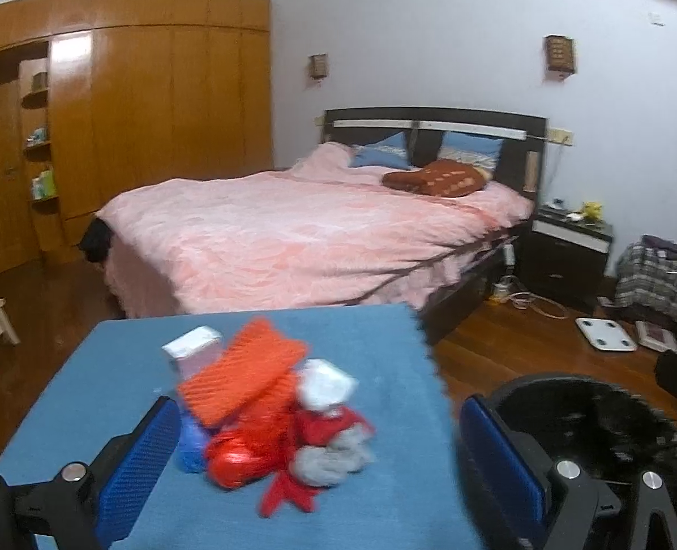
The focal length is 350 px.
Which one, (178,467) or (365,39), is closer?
(178,467)

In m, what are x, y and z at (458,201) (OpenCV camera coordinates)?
(0.570, -0.355, 1.560)

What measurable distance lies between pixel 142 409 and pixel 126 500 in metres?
0.367

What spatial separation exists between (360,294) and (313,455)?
625 mm

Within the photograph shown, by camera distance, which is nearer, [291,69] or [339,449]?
[339,449]

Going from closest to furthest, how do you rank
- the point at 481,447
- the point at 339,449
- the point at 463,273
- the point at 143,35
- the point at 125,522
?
the point at 125,522 → the point at 481,447 → the point at 339,449 → the point at 463,273 → the point at 143,35

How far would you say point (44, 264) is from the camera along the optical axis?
7.600ft

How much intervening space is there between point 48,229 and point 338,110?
280.7 centimetres

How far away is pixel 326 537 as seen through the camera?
232 millimetres

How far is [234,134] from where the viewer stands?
10.563ft

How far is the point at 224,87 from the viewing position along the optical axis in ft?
9.705

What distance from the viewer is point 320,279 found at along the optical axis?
83.9cm

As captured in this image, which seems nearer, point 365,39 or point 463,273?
point 463,273

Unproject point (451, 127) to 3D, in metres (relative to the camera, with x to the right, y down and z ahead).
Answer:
(0.785, -1.022, 2.145)

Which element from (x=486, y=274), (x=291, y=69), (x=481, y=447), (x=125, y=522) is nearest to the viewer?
(x=125, y=522)

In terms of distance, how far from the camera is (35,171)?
2046mm

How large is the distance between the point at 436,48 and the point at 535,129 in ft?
3.063

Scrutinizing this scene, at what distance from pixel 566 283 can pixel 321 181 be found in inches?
60.00

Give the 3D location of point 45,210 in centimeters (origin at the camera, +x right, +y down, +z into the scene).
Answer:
(-254.4, -62.1, 218.8)

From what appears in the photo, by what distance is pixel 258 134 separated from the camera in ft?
11.238

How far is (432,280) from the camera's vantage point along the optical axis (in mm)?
1206

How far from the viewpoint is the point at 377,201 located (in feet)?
4.641

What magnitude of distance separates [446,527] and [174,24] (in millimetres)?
3663
